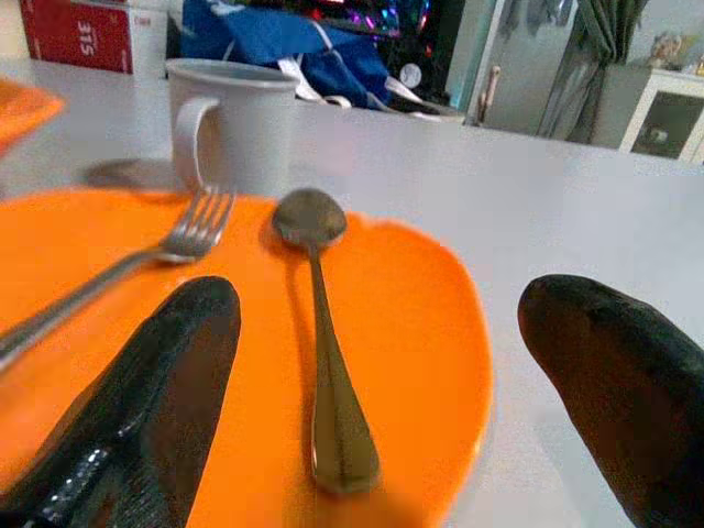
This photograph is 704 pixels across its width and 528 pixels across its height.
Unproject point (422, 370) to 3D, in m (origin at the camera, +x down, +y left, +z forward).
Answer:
(0.041, -0.026, 0.164)

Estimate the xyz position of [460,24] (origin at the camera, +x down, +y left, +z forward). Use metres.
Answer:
(-0.562, -0.260, 1.061)

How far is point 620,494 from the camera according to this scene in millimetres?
76

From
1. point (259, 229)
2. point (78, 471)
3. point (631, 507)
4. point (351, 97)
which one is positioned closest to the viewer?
point (78, 471)

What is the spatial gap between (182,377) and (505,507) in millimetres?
108

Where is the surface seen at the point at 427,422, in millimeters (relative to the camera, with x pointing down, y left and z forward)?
(52, -24, 141)

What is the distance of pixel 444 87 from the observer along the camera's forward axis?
109.2 cm

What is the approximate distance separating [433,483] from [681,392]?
0.258 feet

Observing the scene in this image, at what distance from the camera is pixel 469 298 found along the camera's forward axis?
19.9cm

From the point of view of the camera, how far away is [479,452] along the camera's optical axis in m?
0.142

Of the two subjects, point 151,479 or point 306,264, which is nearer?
point 151,479

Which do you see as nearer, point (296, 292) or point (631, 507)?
point (631, 507)

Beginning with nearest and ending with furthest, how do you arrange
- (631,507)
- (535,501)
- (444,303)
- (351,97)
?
(631,507), (535,501), (444,303), (351,97)

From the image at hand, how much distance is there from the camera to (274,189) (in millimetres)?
299

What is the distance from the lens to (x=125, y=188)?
0.289 meters

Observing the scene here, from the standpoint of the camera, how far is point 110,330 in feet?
0.532

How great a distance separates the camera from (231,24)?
2.374 feet

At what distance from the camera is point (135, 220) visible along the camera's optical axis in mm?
229

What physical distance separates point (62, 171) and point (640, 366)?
34.6 centimetres

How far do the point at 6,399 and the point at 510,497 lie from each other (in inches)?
5.96

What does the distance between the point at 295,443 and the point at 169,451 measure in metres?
0.072

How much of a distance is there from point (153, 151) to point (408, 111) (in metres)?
0.585

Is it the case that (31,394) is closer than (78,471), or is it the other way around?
(78,471)
